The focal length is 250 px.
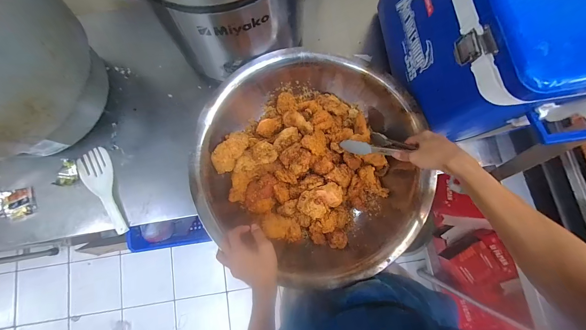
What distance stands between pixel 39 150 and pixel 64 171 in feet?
0.278

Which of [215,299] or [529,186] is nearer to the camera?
[529,186]

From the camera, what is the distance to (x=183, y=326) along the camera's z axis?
1.485m

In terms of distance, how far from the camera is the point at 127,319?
4.861 feet

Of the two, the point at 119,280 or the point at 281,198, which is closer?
the point at 281,198

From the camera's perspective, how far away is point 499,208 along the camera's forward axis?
14.13 inches

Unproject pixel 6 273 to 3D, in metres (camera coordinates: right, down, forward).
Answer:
(-1.803, 0.681, 1.552)

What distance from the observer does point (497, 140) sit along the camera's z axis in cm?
72.6

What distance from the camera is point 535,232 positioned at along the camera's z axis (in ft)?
1.066

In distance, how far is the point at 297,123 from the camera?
65.9 centimetres

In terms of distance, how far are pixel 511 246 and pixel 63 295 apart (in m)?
2.207

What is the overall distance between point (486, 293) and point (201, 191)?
1240mm

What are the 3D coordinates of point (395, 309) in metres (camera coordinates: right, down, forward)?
(0.167, 0.236, 0.402)

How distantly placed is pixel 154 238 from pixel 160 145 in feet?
2.018

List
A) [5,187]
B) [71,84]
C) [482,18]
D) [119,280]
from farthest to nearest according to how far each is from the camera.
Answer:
[119,280]
[5,187]
[71,84]
[482,18]

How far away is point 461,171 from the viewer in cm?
40.3

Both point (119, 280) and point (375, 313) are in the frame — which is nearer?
point (375, 313)

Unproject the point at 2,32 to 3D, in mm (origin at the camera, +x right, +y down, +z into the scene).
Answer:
(-483, -220, 410)

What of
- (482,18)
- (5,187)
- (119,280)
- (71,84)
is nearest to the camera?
(482,18)

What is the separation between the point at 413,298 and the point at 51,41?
87.4 centimetres

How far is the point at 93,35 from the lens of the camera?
0.880 m

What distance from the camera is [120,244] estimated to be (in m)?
1.434

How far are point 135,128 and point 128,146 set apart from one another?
0.058 m
